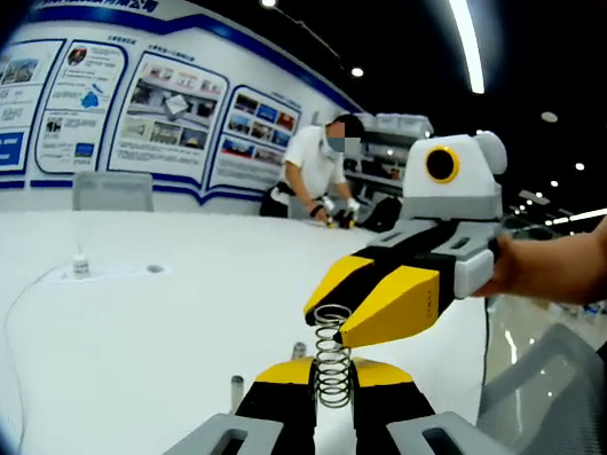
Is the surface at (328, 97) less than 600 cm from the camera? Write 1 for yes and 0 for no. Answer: 1
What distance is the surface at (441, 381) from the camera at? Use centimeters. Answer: It's about 27.0 cm away.
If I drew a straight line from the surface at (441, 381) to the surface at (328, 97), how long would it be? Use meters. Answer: Approximately 3.434 m.
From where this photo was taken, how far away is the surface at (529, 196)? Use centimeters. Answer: That's 364.5 cm.
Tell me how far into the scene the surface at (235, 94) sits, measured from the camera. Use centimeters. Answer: I'd say 212.4 cm.
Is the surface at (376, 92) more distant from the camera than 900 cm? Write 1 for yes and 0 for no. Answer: 0
